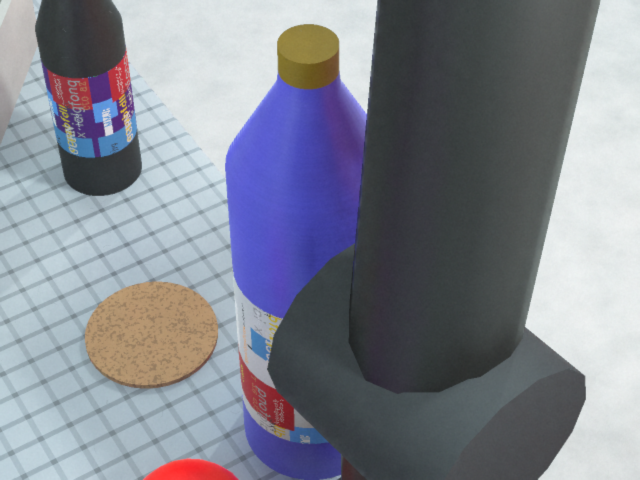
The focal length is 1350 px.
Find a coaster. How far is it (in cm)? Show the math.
Pixel: (151, 335)
Opposite edges: (85, 340), (217, 330)
Span in pixels = sqrt((217 - 85)**2 + (340 - 330)**2) = 132 px
Physical span ~ 9.0 cm
Depth = focal length * physical span / span in pixels = 1350 * 9.0 / 132 = 92.0 cm
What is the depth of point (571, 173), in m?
2.032
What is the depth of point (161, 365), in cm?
89.8
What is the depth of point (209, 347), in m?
0.908
